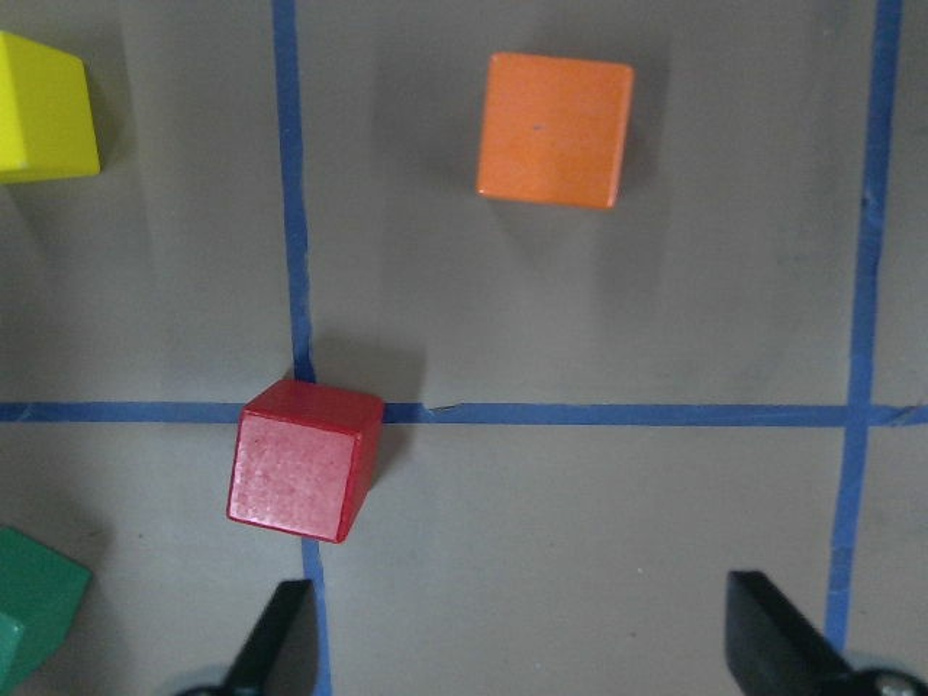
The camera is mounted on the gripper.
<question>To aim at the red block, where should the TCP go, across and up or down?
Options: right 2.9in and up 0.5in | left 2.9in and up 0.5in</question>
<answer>left 2.9in and up 0.5in</answer>
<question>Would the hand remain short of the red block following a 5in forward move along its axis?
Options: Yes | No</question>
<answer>No</answer>
